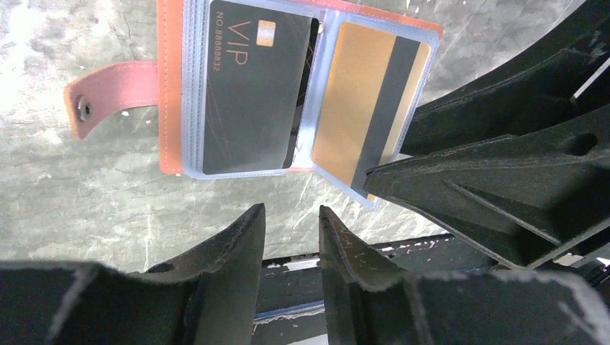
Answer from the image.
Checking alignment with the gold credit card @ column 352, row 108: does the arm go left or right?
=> right
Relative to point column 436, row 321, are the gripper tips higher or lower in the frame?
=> higher
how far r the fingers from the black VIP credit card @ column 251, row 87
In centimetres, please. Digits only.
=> 6.4
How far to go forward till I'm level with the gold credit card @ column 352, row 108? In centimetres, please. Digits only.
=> 5.3
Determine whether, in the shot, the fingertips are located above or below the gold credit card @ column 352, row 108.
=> below
